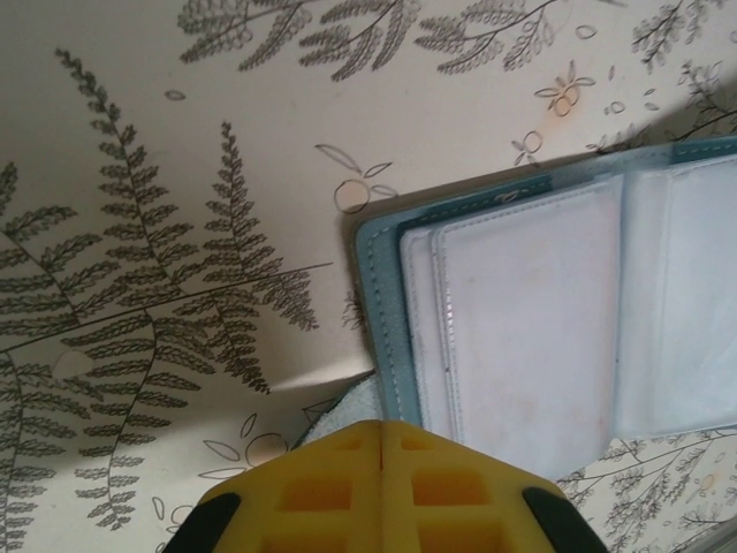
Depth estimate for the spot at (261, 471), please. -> The depth is 7.0 centimetres.
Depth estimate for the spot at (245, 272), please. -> The depth is 9.8 centimetres.
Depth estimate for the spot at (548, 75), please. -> The depth is 11.4 centimetres.
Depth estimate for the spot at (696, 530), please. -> The depth is 22.1 centimetres.
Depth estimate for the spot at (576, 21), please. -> The depth is 11.3 centimetres.
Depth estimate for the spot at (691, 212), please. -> The depth is 12.4 centimetres.
